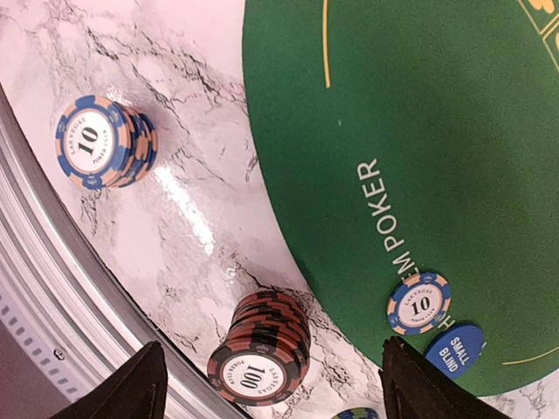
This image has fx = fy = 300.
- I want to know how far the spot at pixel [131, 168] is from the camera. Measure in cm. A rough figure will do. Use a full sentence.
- Relative to the camera, the spot at pixel [131, 168] sits at a depth of 12 centimetres.
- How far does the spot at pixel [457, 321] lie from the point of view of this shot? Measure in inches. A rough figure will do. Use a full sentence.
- The spot at pixel [457, 321] is at a depth of 6 inches.
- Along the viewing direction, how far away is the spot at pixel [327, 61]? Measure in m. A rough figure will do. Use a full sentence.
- The distance between the lens and the spot at pixel [327, 61] is 0.12 metres.
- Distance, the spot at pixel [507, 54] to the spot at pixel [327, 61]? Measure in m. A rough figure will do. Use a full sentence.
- From the spot at pixel [507, 54] to the spot at pixel [327, 61] it is 0.11 metres.
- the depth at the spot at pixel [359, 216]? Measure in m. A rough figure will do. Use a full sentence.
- The camera sees the spot at pixel [359, 216] at a depth of 0.14 metres.
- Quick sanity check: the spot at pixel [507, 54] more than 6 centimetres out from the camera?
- yep
